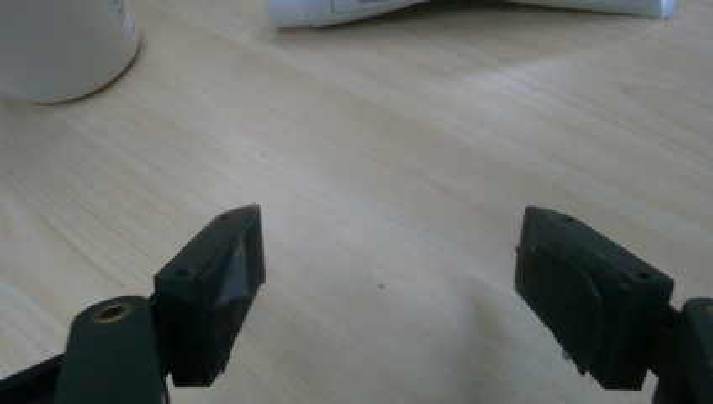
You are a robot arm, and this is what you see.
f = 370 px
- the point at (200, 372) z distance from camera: 6.7 cm
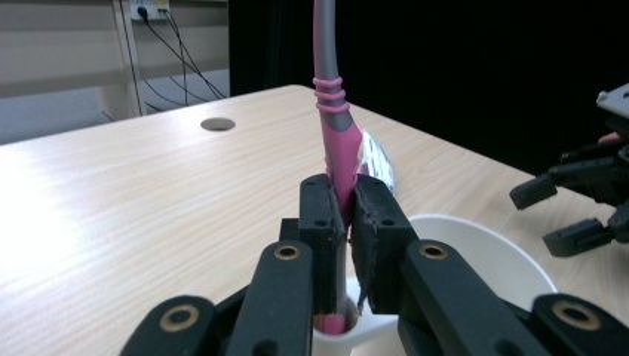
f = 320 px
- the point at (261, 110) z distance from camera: 54.7 cm
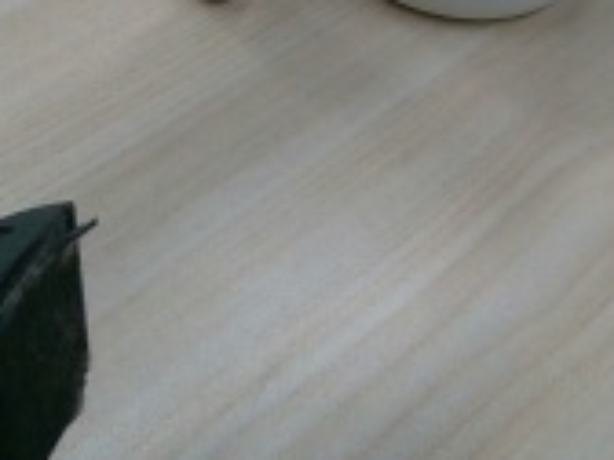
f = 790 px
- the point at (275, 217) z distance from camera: 15.5 cm
